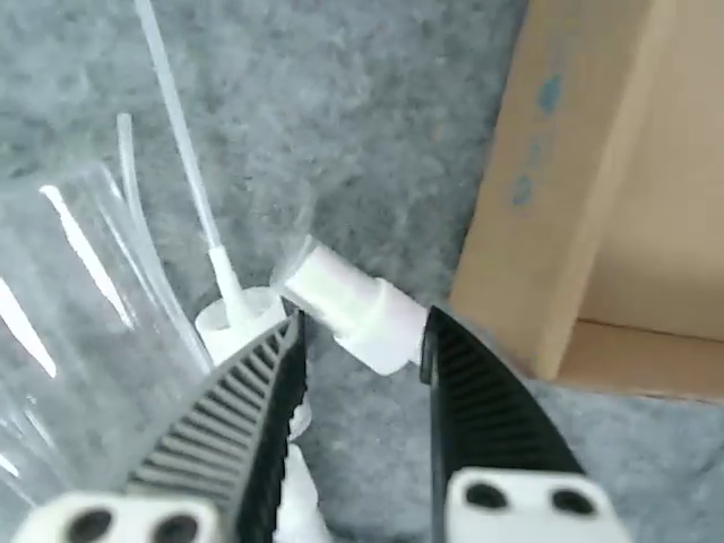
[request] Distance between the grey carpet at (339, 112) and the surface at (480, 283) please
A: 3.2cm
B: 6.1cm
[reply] B
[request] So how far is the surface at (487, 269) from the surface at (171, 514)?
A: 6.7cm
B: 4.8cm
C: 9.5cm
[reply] C
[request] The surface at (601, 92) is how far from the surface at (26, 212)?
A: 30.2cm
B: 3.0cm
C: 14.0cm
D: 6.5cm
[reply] C
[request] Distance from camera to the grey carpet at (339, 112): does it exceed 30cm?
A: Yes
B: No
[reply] B
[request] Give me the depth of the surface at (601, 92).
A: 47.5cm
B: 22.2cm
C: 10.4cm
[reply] C
